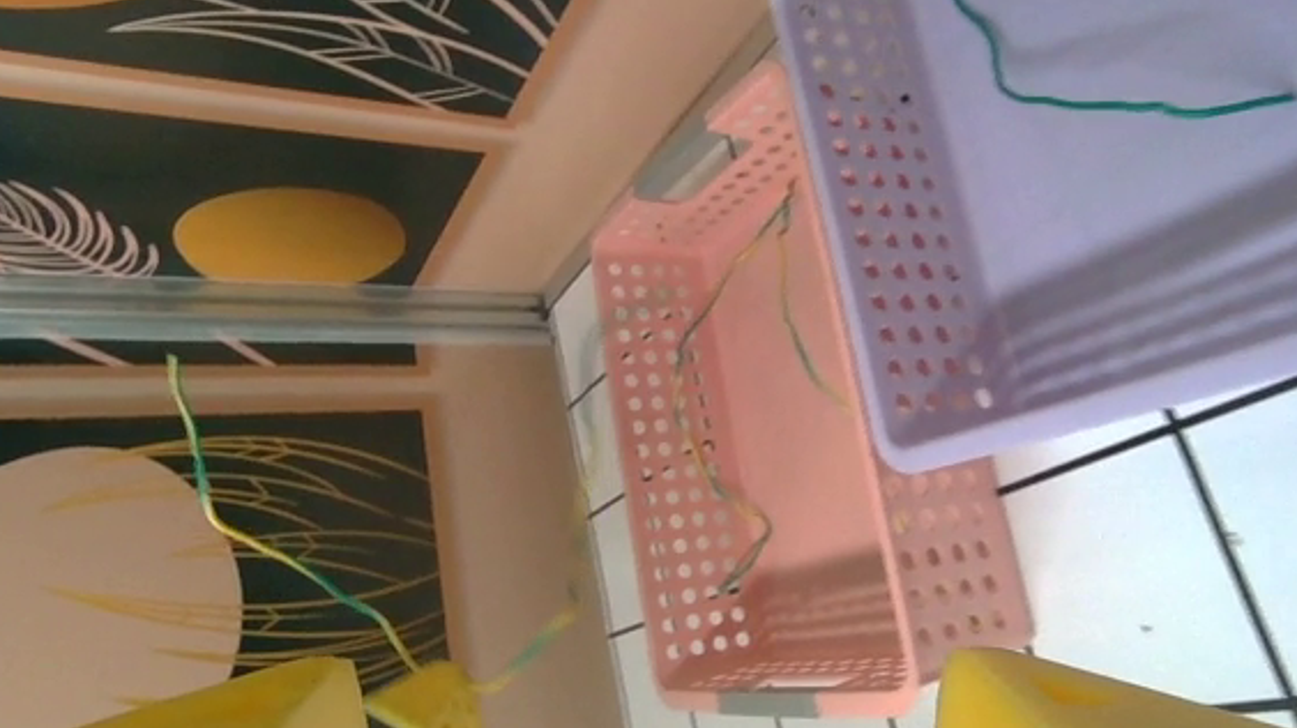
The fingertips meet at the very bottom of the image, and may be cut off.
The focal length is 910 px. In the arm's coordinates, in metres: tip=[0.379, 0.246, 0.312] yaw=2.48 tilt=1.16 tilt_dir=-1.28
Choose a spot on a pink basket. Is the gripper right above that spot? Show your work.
Pink basket: pixel (846, 637)
Going straight down, the gripper lands: right of the image
Offset right in the image ≈ -0.313 m
Offset up in the image ≈ -0.076 m
Image right, in the arm's axes = (cos(yaw), sin(yaw)) = (cos(2.48), sin(2.48)) = (-0.789, 0.614)
Image up, in the arm's axes = (-sin(yaw), cos(yaw)) = (-0.614, -0.789)
Move = offset right × image right + offset up × image up = -0.313 × (-0.789, 0.614) + (-0.076) × (-0.614, -0.789) = (0.294, -0.132) m
Target = tip + move = (0.379, 0.246) + (0.294, -0.132) = (0.673, 0.114) m
Length of the move = √(0.294² + (-0.132)²) = 0.322 m
Lined up (within 0.02 m)? 0.322 ≥ 0.02, so no
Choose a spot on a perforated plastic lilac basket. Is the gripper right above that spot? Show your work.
Perforated plastic lilac basket: pixel (1026, 298)
Going straight down, the gripper lands: right of the image
Offset right in the image ≈ -0.183 m
Offset up in the image ≈ 0.089 m
Image right, in the arm's axes = (cos(yaw), sin(yaw)) = (cos(2.48), sin(2.48)) = (-0.789, 0.614)
Image up, in the arm's axes = (-sin(yaw), cos(yaw)) = (-0.614, -0.789)
Move = offset right × image right + offset up × image up = -0.183 × (-0.789, 0.614) + 0.089 × (-0.614, -0.789) = (0.090, -0.183) m
Target = tip + move = (0.379, 0.246) + (0.090, -0.183) = (0.469, 0.063) m
Length of the move = √(0.090² + (-0.183)²) = 0.204 m
Lined up (within 0.02 m)? 0.204 ≥ 0.02, so no
